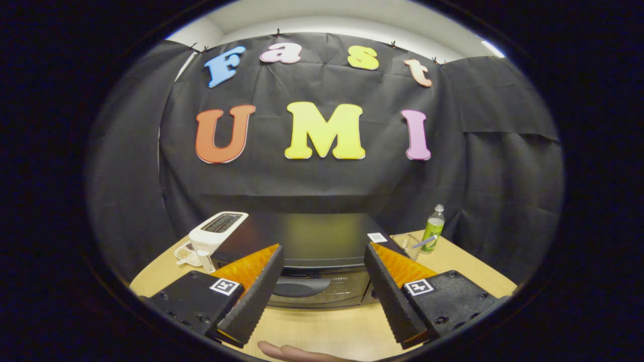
[request] Work out how far the toaster oven at (x=322, y=241) is from the camera's viewpoint. No need to be exact.
[reply] 0.28 m
[request] the depth at the point at (x=270, y=175)? No need to be exact.
[reply] 0.65 m
[request] depth check: the point at (x=245, y=203) vs the point at (x=364, y=275), which is farther
[reply] the point at (x=245, y=203)
[request] Determine whether the point at (x=336, y=216) is located at a distance greater than 0.8 m from the camera. Return a boolean.
[reply] false
[request] What depth does the camera see the point at (x=208, y=225) at? No need to be exact.
[reply] 0.36 m
